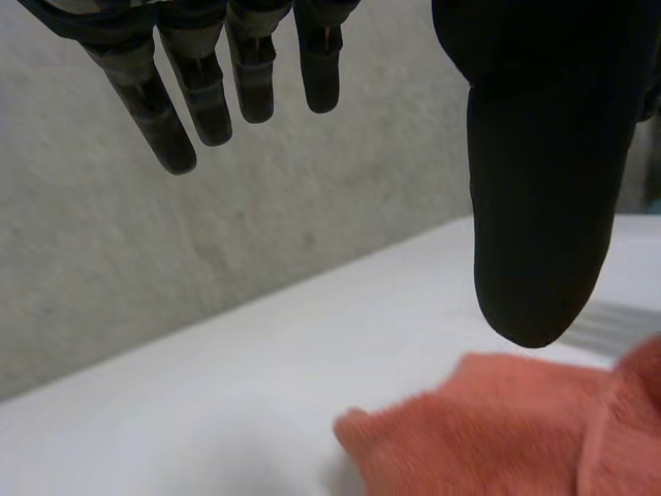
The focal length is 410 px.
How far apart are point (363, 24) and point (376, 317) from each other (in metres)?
0.584

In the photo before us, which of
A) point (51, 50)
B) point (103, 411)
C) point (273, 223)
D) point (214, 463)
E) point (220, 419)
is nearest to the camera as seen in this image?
point (214, 463)

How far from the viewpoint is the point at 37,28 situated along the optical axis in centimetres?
53.0

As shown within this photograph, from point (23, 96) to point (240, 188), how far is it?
31.2 cm

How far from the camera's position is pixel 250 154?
69.2 centimetres

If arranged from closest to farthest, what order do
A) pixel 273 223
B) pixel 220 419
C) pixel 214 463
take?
1. pixel 214 463
2. pixel 220 419
3. pixel 273 223

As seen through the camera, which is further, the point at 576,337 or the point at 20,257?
the point at 20,257

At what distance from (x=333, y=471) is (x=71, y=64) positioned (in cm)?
60.9

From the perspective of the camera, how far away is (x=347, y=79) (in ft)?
2.529

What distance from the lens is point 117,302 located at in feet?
1.993

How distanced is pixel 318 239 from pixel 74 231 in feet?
1.299

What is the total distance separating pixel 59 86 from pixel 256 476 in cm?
56.2

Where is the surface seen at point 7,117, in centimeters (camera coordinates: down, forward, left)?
(-17.5, 52.3, 42.1)

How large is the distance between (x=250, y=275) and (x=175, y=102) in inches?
11.91

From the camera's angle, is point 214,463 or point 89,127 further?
point 89,127

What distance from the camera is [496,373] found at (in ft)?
1.046

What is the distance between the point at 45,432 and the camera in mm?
436

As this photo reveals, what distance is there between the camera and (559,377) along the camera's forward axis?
300 millimetres

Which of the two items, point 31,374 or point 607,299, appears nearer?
point 607,299

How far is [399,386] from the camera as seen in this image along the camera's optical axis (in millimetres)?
353

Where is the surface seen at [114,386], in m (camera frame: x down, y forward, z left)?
(0.172, 0.509, 0.275)

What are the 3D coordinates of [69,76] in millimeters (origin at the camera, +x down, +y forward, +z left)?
(-240, 552, 360)

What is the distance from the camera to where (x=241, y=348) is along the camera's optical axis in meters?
0.527
